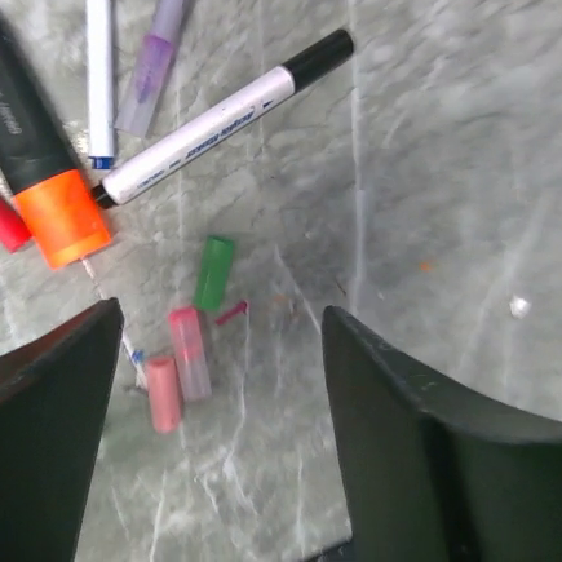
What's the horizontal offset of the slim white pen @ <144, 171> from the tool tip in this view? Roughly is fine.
Around 3 cm to the left.
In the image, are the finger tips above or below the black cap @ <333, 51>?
In the image, the finger tips are below the black cap @ <333, 51>.
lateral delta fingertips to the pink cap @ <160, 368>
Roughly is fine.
It comes to 3 cm to the left.
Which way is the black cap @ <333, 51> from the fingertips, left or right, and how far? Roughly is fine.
It's 4 cm to the right.
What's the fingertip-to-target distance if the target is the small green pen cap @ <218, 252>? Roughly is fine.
It measures 6 cm.
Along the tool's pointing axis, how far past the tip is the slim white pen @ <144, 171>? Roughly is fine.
Approx. 7 cm.
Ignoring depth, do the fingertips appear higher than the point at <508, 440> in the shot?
Yes.
